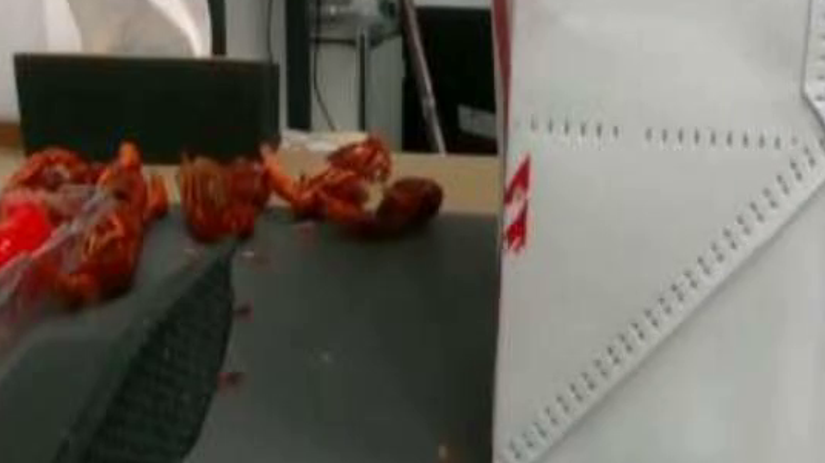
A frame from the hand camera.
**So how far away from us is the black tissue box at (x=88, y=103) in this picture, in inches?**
Approx. 28 in.

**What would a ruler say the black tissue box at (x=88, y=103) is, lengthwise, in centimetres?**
Approx. 24 cm.

